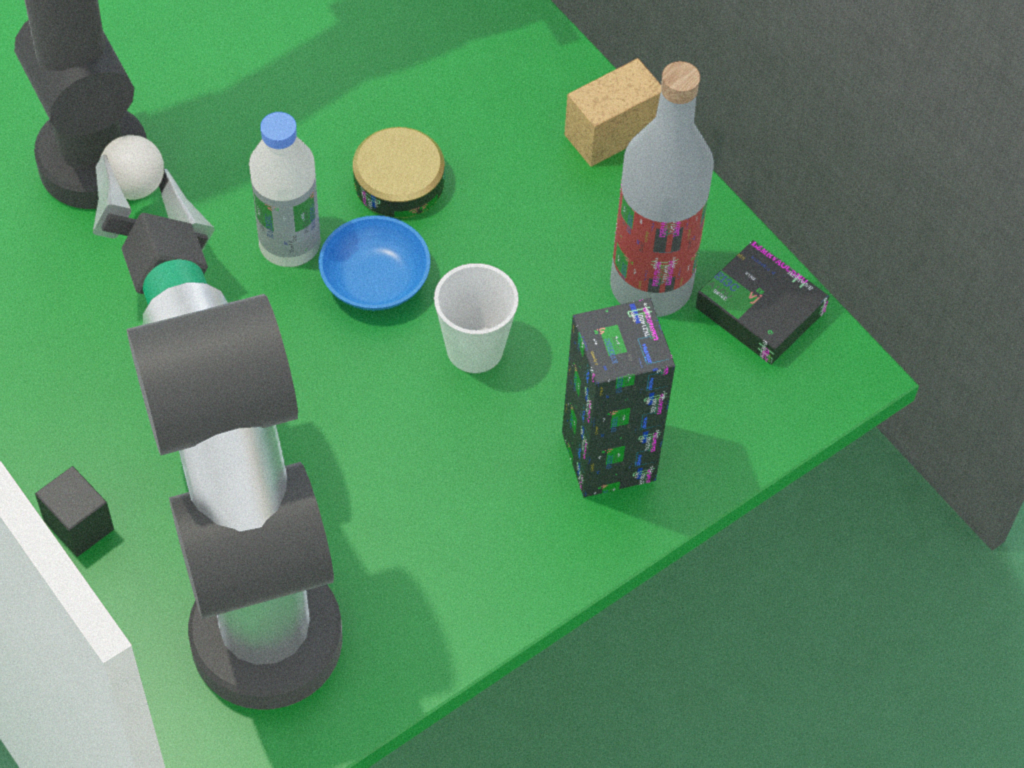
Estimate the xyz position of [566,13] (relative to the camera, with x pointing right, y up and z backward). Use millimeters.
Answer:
(68, 461, -2852)

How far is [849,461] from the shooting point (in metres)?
2.708

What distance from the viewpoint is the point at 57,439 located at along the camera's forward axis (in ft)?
6.579

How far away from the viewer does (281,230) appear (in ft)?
6.741

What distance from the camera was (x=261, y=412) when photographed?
1660mm

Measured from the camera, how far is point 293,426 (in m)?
2.018

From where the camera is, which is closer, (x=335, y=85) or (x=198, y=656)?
(x=198, y=656)

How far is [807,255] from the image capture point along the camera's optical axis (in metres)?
2.654

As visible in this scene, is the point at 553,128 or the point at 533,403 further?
the point at 553,128

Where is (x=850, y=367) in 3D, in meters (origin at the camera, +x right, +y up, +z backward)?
(0.305, 0.015, -2.065)

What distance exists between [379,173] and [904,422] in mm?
834

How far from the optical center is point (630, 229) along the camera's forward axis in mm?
1990

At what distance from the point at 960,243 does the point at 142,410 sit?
87.5cm

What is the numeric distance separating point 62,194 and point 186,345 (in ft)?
1.738

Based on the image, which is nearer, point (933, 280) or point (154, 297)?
point (154, 297)

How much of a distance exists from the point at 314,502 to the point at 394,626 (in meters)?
0.239

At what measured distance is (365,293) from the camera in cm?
208.7
